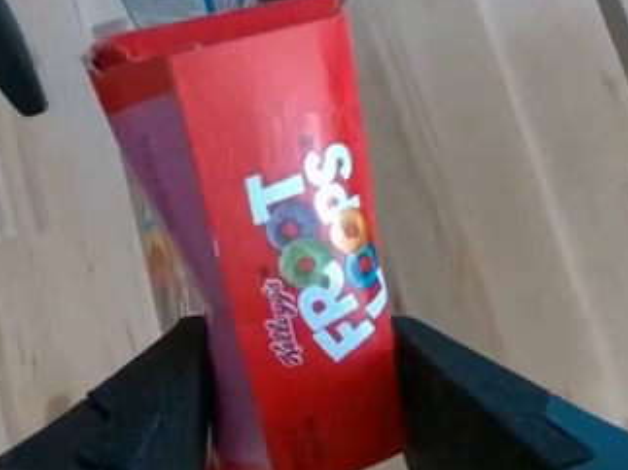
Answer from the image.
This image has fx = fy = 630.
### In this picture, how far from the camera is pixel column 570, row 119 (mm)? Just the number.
368

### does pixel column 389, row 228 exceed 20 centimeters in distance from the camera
yep

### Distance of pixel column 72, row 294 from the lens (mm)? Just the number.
343

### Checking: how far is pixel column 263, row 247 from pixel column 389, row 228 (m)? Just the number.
0.274

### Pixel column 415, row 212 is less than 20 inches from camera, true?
yep

